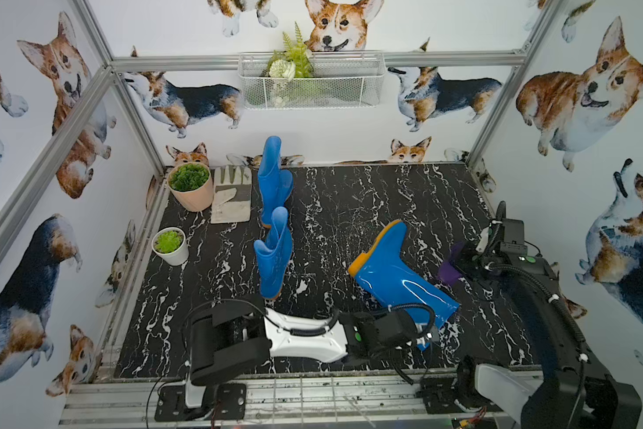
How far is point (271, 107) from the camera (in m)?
0.930
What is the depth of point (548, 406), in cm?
42.0
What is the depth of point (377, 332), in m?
0.611
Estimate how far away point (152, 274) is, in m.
0.969
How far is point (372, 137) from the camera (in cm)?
119.5
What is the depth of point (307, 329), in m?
0.523
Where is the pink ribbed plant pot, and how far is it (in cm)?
(191, 184), 104.3 cm
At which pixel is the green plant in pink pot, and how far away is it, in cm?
(184, 178), 104.0 cm
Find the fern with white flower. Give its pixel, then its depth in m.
(293, 61), 0.836 m
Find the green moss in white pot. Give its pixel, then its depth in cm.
(169, 241), 91.0 cm
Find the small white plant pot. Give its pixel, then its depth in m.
(170, 243), 0.913 m
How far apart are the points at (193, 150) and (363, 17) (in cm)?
73.5
